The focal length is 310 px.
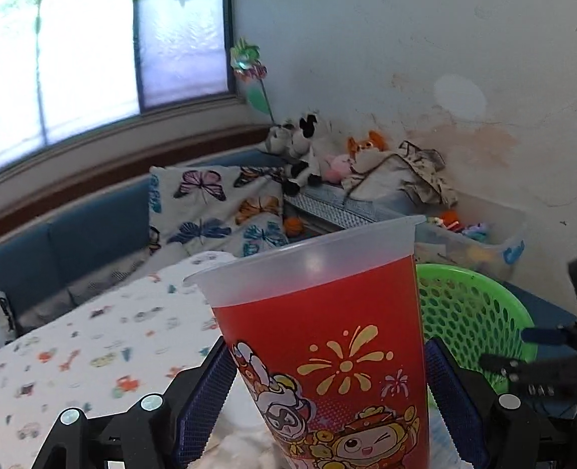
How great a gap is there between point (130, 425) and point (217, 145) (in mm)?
1684

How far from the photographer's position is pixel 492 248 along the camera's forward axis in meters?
0.624

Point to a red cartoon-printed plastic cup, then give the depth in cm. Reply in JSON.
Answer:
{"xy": [329, 371], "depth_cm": 7.6}

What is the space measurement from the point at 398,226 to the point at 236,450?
286mm

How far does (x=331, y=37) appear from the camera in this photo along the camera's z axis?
3.975ft

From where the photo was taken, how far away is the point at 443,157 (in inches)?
38.03

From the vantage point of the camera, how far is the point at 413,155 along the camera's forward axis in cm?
102.3

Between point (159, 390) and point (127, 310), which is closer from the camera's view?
point (159, 390)

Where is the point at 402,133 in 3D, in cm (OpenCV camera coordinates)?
(42.7, -39.7, 108.7)

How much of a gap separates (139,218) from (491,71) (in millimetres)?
1388

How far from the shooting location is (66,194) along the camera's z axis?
1.232 metres

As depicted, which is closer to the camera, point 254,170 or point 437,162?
point 437,162

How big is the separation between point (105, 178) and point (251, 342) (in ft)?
5.177

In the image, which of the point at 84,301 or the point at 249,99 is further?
the point at 249,99

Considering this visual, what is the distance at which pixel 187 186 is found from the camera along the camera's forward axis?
1201 mm

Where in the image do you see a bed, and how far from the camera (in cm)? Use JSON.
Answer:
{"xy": [77, 371], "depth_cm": 35.6}

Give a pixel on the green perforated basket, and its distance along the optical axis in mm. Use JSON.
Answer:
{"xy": [470, 316], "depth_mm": 447}

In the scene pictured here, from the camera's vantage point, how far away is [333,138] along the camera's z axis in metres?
1.367

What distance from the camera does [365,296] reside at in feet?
0.254

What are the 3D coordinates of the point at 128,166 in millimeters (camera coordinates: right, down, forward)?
(-809, -352, 1387)
